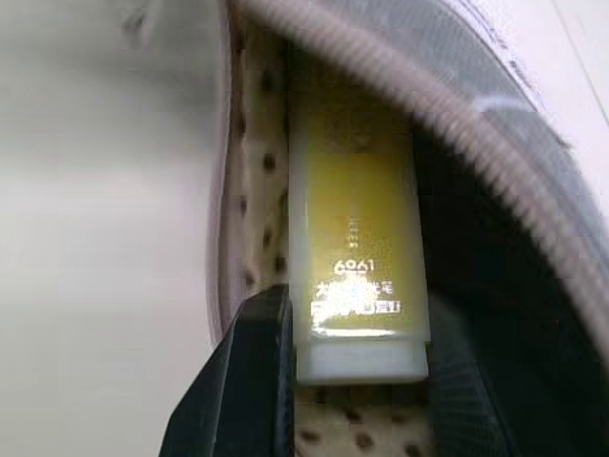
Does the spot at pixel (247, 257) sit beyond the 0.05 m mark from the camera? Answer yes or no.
yes
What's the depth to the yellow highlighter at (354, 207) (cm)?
9 cm.
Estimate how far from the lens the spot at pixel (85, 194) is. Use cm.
The spot at pixel (85, 194) sits about 13 cm away.
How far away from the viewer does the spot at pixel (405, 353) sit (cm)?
Somewhere near 8 cm.
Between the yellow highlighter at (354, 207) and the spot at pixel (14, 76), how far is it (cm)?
Around 11 cm.
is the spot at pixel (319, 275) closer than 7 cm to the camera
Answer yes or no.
no
